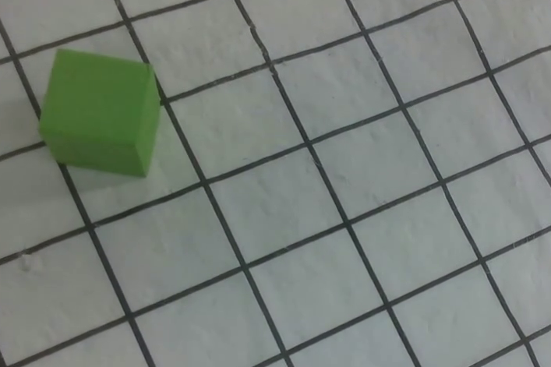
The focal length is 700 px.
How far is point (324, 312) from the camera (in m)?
0.291
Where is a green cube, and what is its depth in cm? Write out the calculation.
Location: (100, 114)
Opposite edges: (90, 167), (111, 57)
Size in the image = sqrt((111 - 90)**2 + (167 - 57)**2) = 112 px
Actual size ~ 4.4 cm
Distance = focal length * actual size / size in the image = 700 * 4.4 / 112 = 27.5 cm
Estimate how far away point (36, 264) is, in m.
0.274
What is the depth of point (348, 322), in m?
0.292
